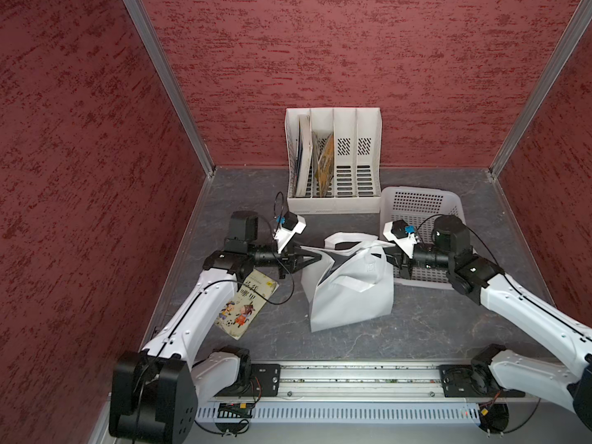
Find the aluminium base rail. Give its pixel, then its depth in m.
(327, 383), 0.766 m
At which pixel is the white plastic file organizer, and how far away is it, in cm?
(333, 154), 103.8 cm
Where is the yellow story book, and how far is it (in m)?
(323, 148), 0.970 m
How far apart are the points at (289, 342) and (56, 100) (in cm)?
75.7
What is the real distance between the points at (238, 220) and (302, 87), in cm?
55.0
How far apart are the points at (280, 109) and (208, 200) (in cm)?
44.7
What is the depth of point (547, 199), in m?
0.974
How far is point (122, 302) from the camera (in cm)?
78.3
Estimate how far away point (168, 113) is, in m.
0.976
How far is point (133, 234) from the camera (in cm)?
81.4
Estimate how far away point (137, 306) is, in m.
0.832
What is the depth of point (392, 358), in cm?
79.3
